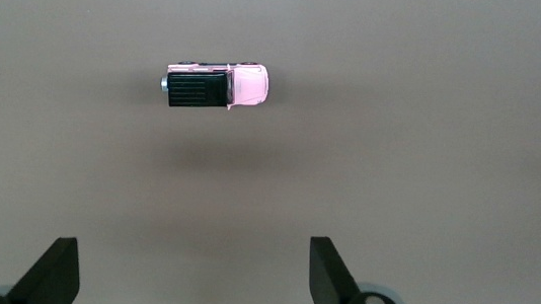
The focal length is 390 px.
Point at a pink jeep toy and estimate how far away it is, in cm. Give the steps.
Position in the image: (192, 84)
Opposite edges: (161, 85), (267, 85)
Apparent span = 267 - 161 = 106 px
True span ~ 12.9 cm
Depth = focal length * true span / apparent span = 390 * 12.9 / 106 = 47.5 cm
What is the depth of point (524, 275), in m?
0.556
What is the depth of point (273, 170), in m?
0.543
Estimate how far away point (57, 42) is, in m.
0.508
